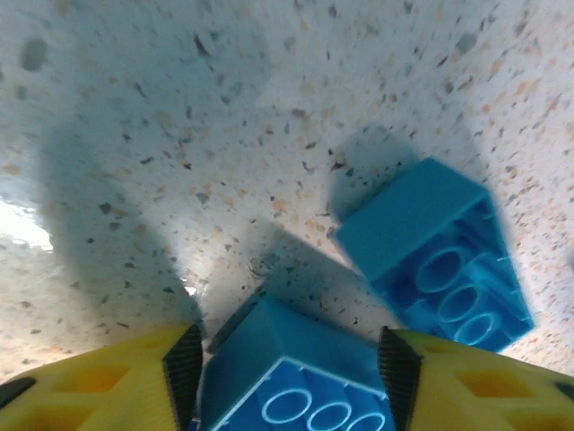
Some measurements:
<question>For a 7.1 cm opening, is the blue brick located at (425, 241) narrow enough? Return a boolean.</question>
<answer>true</answer>
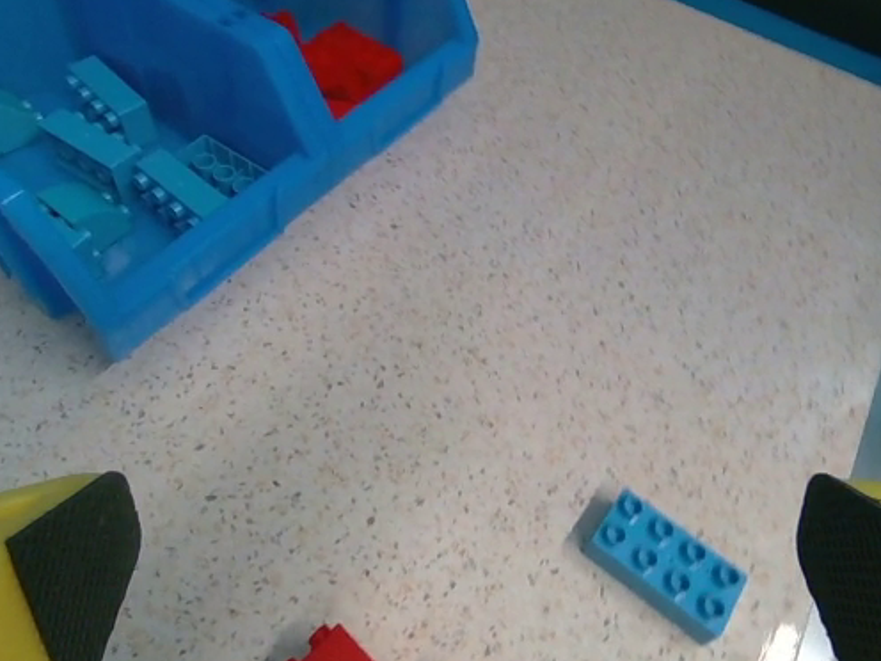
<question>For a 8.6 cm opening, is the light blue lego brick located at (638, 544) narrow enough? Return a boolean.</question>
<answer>true</answer>
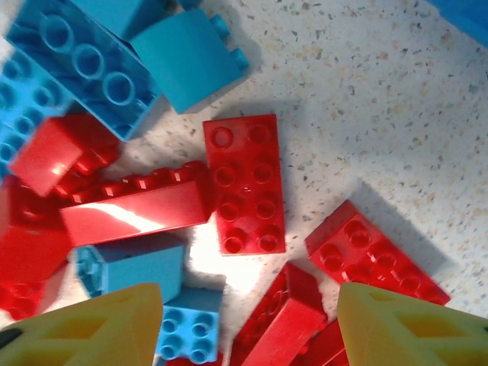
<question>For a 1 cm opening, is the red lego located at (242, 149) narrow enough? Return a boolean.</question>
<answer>false</answer>
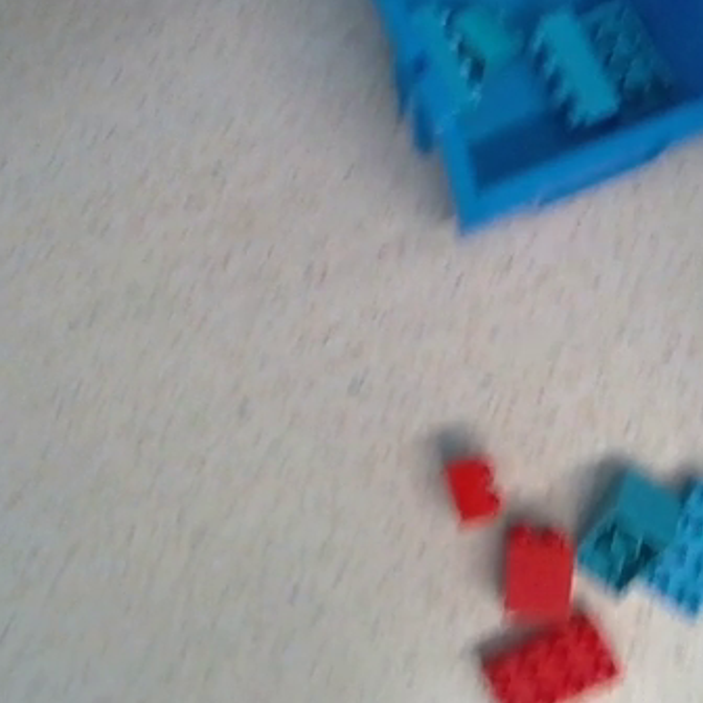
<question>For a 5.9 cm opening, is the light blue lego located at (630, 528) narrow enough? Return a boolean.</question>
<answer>true</answer>
